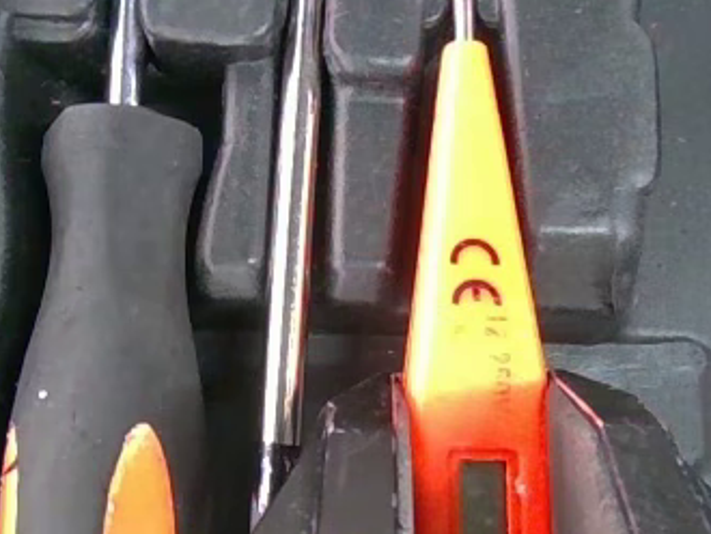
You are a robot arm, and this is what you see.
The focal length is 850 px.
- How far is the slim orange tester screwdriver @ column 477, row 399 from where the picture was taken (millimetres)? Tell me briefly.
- Approximately 90 millimeters.
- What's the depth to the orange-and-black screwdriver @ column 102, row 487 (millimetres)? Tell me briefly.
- It's 91 millimeters away.
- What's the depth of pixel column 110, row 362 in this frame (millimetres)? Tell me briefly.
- About 96 millimeters from the camera.
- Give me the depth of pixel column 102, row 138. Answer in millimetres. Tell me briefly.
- Close to 103 millimeters.
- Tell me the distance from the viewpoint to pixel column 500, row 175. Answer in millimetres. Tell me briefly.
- I'd estimate 102 millimeters.
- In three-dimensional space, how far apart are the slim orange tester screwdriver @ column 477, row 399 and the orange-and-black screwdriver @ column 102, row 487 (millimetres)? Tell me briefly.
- Estimated: 41 millimeters.
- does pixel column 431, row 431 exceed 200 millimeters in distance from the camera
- no
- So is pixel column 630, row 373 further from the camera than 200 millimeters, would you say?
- no
